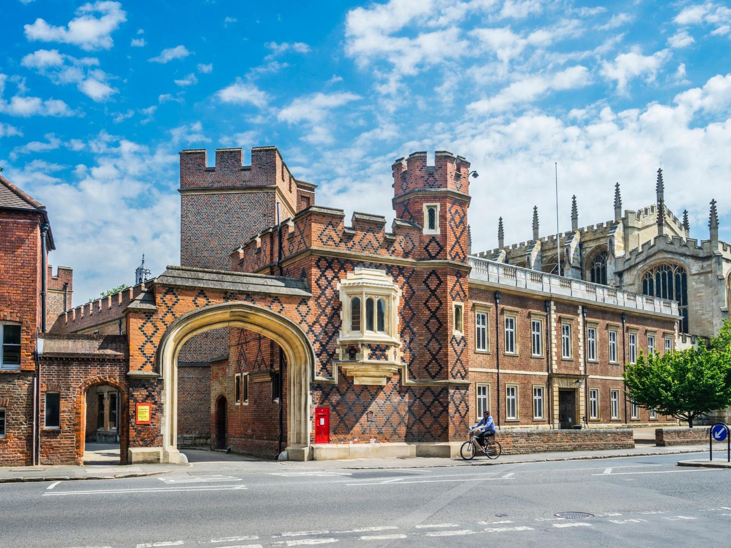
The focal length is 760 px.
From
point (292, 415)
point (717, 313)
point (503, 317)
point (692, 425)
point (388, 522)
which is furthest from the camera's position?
point (717, 313)

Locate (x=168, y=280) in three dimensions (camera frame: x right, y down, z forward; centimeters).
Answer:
(-556, 19, 2145)

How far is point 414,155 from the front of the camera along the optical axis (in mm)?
26054

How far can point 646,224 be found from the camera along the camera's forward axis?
63537 millimetres

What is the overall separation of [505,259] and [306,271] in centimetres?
4769

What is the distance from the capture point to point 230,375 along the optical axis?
2912cm

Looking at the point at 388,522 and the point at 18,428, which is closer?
the point at 388,522

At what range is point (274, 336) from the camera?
2357 centimetres

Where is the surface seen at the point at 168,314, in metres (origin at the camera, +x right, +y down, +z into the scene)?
(-5.54, 1.13, 21.37)

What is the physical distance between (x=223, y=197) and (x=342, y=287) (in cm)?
1141

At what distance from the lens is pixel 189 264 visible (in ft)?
109

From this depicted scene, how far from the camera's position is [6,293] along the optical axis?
20.3 m

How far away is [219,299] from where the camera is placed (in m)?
22.3

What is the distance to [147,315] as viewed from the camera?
68.9ft

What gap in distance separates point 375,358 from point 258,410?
498cm

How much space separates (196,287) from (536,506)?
1266cm

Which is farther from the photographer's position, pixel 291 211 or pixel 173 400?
pixel 291 211

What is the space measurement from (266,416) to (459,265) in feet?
27.0

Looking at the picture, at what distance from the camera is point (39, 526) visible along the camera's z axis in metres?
10.0

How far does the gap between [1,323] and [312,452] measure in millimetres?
9378

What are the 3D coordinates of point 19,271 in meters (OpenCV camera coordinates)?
(-9.32, -0.08, 20.46)

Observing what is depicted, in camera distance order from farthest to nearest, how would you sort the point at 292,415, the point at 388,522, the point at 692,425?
1. the point at 692,425
2. the point at 292,415
3. the point at 388,522

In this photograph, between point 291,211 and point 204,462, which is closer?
point 204,462
